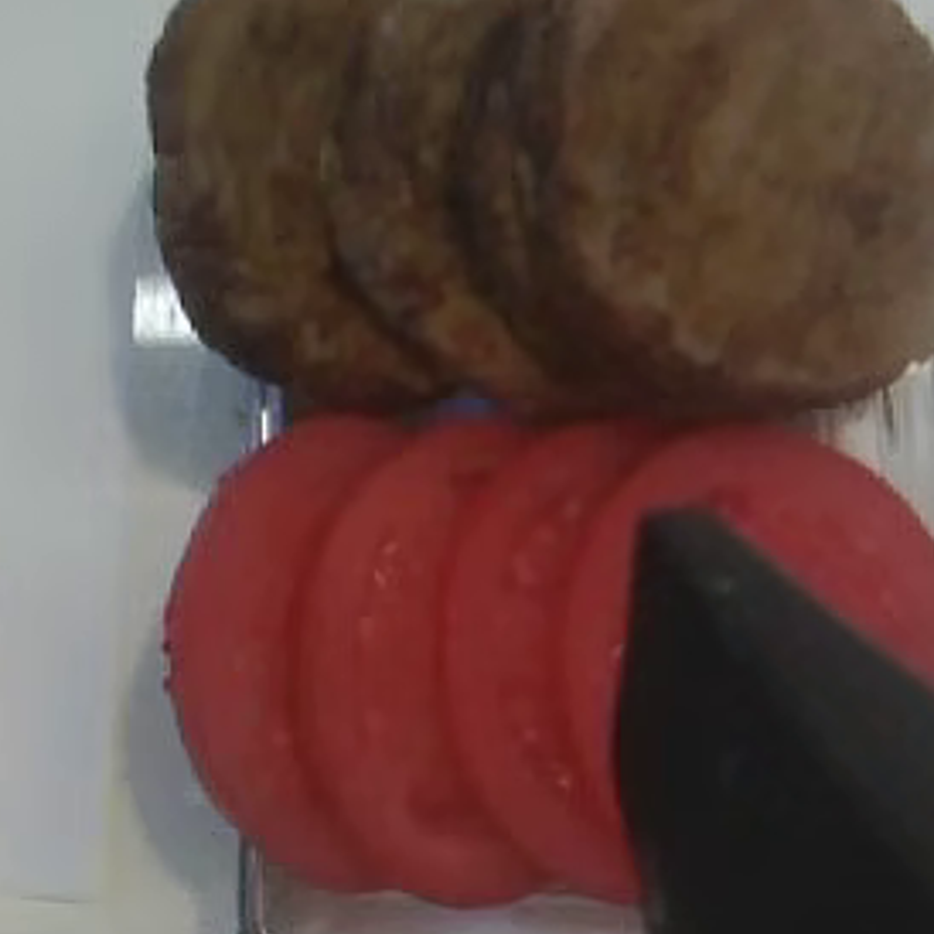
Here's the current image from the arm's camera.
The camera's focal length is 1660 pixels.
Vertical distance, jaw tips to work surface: 20.7 cm
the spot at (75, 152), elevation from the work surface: 0.0 cm
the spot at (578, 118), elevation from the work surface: 6.8 cm
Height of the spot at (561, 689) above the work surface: 3.8 cm
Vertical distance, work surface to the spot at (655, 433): 2.8 cm
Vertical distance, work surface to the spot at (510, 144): 6.0 cm
